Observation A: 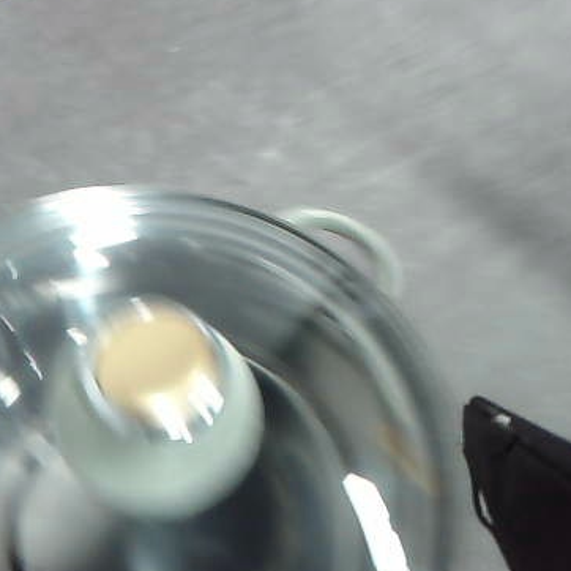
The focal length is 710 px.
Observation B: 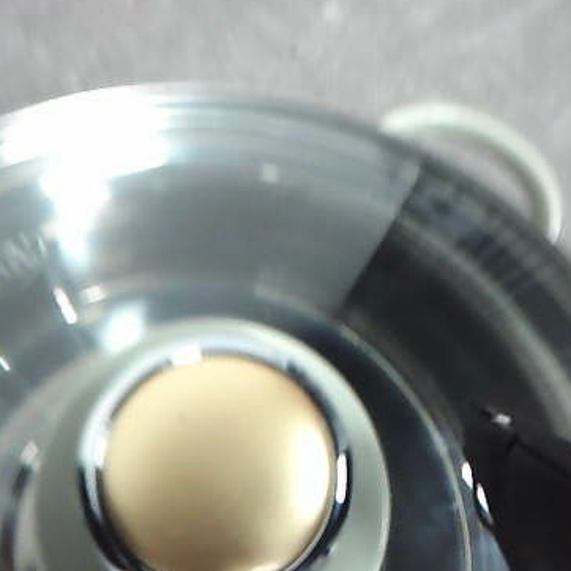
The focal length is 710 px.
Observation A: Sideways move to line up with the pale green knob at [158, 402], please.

Left 2.0 centimetres.

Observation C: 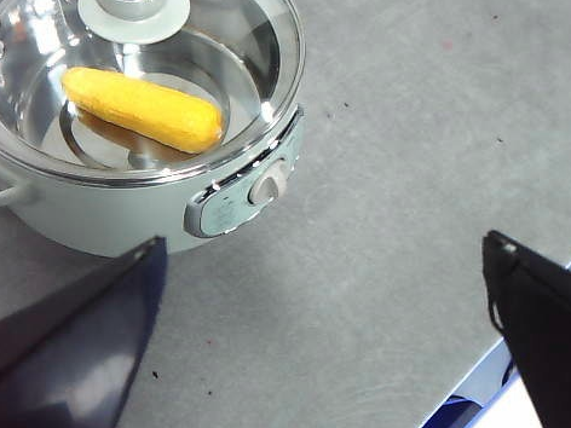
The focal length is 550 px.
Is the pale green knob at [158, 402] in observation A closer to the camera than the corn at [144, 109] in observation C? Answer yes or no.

Yes.

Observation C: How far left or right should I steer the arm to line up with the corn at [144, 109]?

Left 13.8 centimetres.

